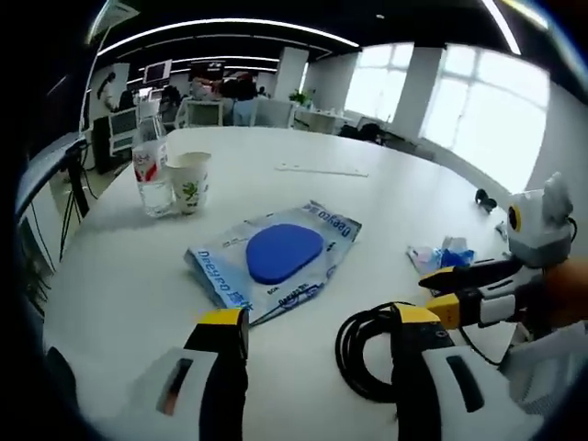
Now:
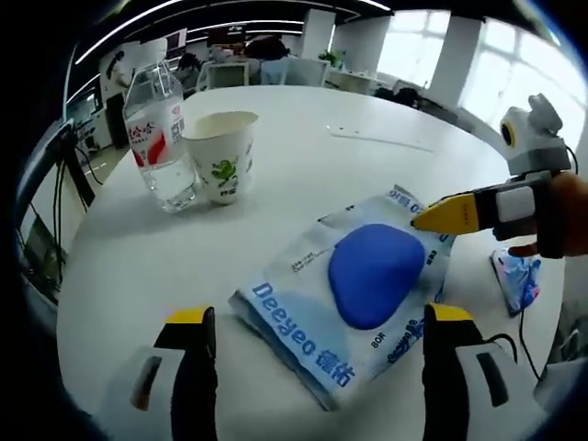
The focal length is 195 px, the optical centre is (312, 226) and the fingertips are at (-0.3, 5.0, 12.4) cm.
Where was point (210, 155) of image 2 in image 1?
[182, 179]
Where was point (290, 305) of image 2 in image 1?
[218, 264]
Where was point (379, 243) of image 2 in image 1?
[287, 235]
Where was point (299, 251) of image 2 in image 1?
[229, 236]
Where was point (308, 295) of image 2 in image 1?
[230, 260]
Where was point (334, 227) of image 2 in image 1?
[255, 225]
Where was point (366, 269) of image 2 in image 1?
[271, 249]
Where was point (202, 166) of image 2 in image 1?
[177, 186]
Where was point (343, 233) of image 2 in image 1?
[260, 229]
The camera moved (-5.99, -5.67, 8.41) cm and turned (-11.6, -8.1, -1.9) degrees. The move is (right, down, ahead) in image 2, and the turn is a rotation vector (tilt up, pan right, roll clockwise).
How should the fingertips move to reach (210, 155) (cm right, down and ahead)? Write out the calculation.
Same point in image 1: (182, 179)
Lens distortion: too large to triangulate
Depth ≈ 13.8 cm
Right of the camera ≈ -8.5 cm
Down from the camera ≈ -5.9 cm
From the fingertips = (right, down, depth) − fingertips = (-8.5, -5.9, 13.8) − (-0.3, 5.0, 12.4) = (-8.2, -10.9, 1.4) cm
Is that point where the fingertips would close? no
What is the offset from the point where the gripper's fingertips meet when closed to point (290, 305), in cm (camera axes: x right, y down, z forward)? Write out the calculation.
Same point in image 1: (218, 264)
Lens distortion: small
Corrected for the turn = (218, 264) rotated by (11.6, 8.1, 1.9) degrees = (251, 221)
Shift in y = 221 − 305 = -84 px
Pixels from centre = 221 − 226 = -5 px
Depth = (focal length × move down − pixels from centre × move ahead) / shift = (195 × (-5.67) − (-5) × 8.41) / (-84) = (-1105.65 − (-42.05)) / (-84) = -1063.6 / (-84) = 12.7 cm
Right of the camera ≈ -1.6 cm
Down from the camera ≈ 5.5 cm
From the fingertips = (right, down, depth) − fingertips = (-1.6, 5.5, 12.7) − (-0.3, 5.0, 12.4) = (-1.3, 0.5, 0.3) cm
Is that point where the fingertips would close? yes
